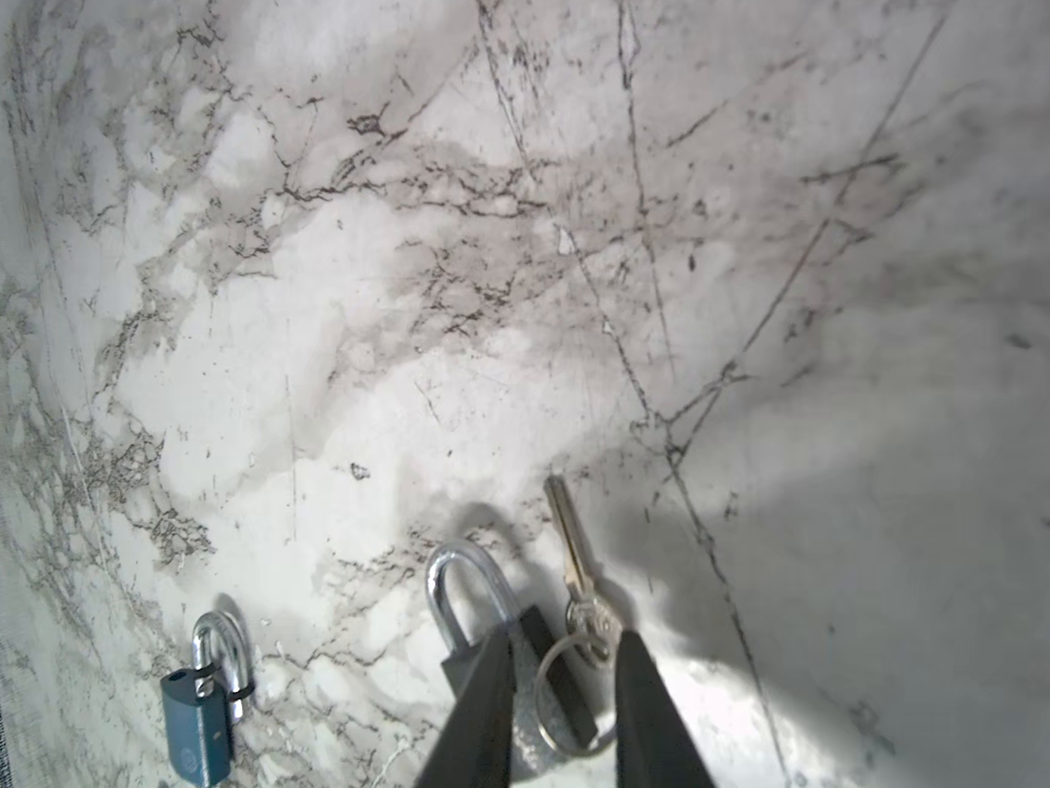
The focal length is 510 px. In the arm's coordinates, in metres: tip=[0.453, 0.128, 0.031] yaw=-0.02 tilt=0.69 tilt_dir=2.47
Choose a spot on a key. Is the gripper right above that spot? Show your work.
Key: at (591, 614)
Spot straight below the gripper: (605, 618)
Error right in the image ≈ -0.004 m
Error up in the image ≈ 0.000 m
Image right, in the arm's axes = (cos(yaw), sin(yaw)) = (cos(-0.02), sin(-0.02)) = (1.000, -0.020)
Image up, in the arm's axes = (-sin(yaw), cos(yaw)) = (0.020, 1.000)
Move = error right × image right + error up × image up = -0.004 × (1.000, -0.020) + 0.000 × (0.020, 1.000) = (-0.004, 0.000) m
Target = tip + move = (0.453, 0.128) + (-0.004, 0.000) = (0.449, 0.128) m
Length of the move = √((-0.004)² + 0.000²) = 0.004 m
Lined up (within 0.02 m)? 0.004 < 0.02, so yes
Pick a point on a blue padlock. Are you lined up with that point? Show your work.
Blue padlock: at (196, 703)
Spot straight below the gripper: (605, 618)
Error right in the image ≈ -0.187 m
Error up in the image ≈ -0.087 m
Image right, in the arm's axes = (cos(yaw), sin(yaw)) = (cos(-0.02), sin(-0.02)) = (1.000, -0.020)
Image up, in the arm's axes = (-sin(yaw), cos(yaw)) = (0.020, 1.000)
Move = error right × image right + error up × image up = -0.187 × (1.000, -0.020) + (-0.087) × (0.020, 1.000) = (-0.189, -0.083) m
Target = tip + move = (0.453, 0.128) + (-0.189, -0.083) = (0.264, 0.045) m
Length of the move = √((-0.189)² + (-0.083)²) = 0.206 m
Lined up (within 0.02 m)? 0.206 ≥ 0.02, so no
